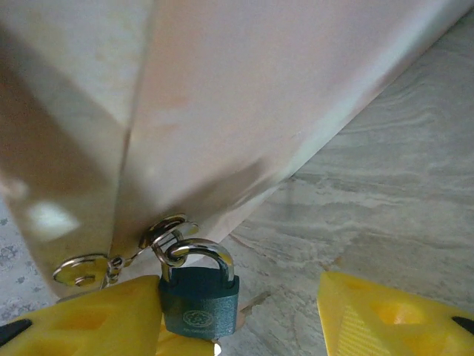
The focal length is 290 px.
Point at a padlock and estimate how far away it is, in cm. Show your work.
Position in the image: (198, 296)
Opposite edges: (159, 285), (237, 291)
Apparent size = sqrt((237 - 159)**2 + (291 - 285)**2) = 78 px
Actual size ~ 2.5 cm
Distance from the camera = focal length * actual size / apparent size = 290 * 2.5 / 78 = 9.3 cm
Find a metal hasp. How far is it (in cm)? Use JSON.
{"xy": [81, 271], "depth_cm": 7.6}
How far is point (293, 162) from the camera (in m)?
0.100
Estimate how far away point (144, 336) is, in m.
0.076
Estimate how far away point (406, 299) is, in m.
0.070
